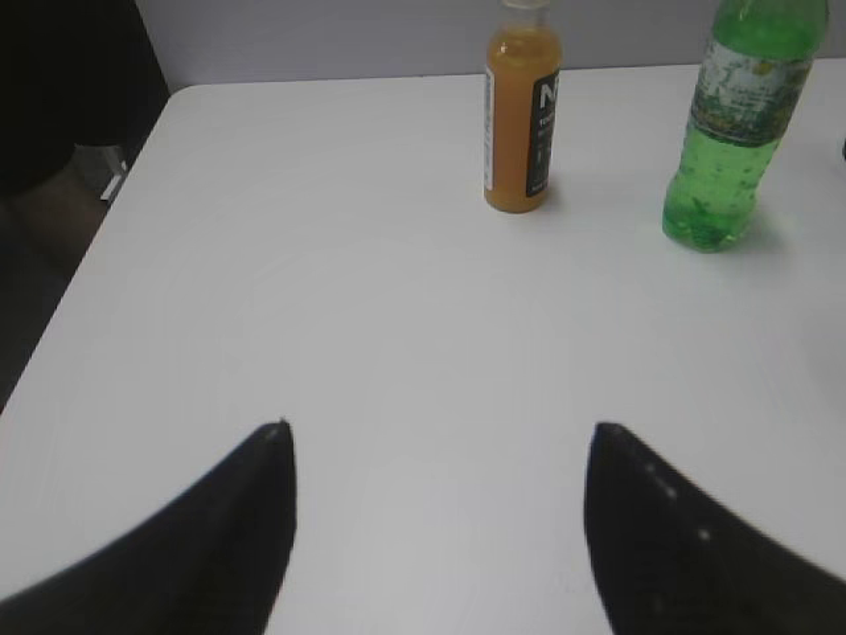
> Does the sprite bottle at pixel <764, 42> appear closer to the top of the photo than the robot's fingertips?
Yes
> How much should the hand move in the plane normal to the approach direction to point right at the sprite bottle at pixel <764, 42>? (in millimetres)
174 mm to the right, then 78 mm up
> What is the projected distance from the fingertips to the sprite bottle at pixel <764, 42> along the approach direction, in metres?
About 0.270 m
